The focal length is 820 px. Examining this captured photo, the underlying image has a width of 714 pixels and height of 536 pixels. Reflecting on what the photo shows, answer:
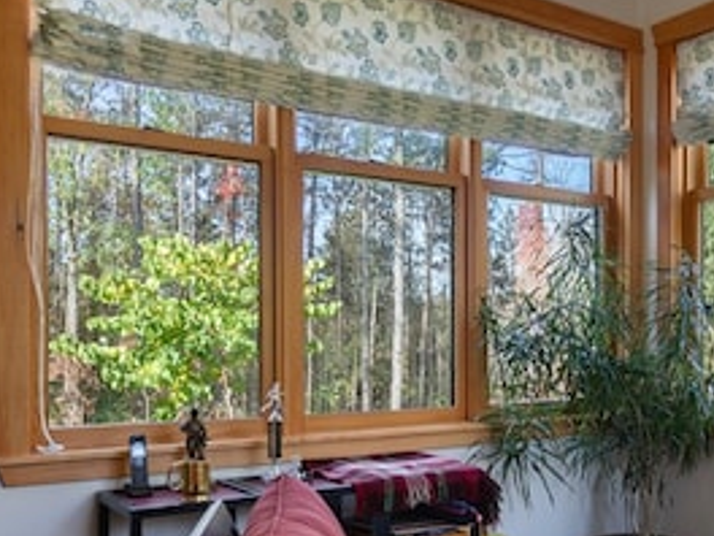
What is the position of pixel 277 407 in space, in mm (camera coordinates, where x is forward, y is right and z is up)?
(2853, -261, -484)

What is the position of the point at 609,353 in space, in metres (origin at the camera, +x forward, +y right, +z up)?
(3.31, 1.06, -0.36)

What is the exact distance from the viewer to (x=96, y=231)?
2.80 metres

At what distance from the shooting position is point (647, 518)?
10.7ft

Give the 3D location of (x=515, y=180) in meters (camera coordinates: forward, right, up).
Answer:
(3.65, 0.71, 0.38)

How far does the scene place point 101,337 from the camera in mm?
2771

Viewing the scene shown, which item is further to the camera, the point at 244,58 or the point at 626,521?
the point at 626,521

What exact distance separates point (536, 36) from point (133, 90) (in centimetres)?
174

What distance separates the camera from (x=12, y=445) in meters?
2.54

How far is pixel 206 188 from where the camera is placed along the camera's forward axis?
298cm

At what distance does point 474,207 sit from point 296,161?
2.69ft

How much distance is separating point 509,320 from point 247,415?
4.03 ft

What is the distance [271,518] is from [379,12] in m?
2.25

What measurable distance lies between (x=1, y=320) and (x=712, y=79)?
2967 mm

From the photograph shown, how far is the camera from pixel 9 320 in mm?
2585

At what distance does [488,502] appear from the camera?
294 cm

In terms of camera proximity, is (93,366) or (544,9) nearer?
(93,366)

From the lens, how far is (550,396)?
3420mm

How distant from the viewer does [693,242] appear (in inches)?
145

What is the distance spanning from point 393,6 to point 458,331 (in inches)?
51.2

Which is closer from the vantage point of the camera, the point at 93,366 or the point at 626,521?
the point at 93,366
